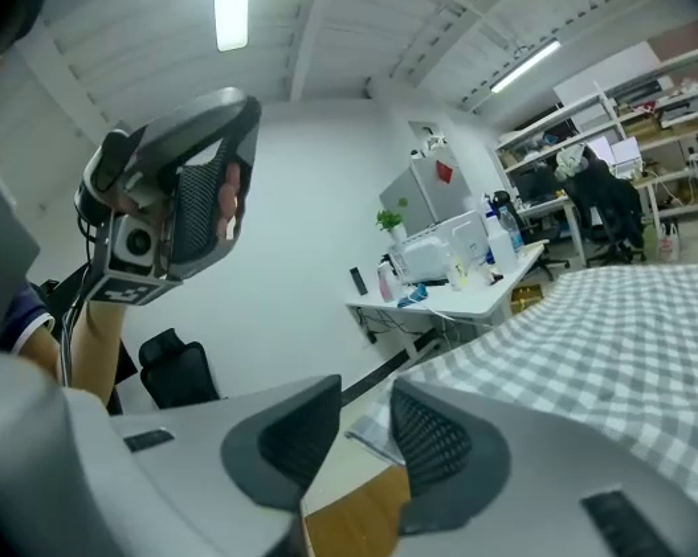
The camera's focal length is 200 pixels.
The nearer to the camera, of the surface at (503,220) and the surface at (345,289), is the surface at (503,220).
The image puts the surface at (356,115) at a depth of 177 centimeters.
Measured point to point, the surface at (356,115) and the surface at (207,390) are 268 centimeters apart.
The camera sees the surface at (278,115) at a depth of 151 centimeters.
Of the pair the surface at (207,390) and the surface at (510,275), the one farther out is the surface at (207,390).
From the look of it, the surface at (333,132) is 166 centimeters from the camera.
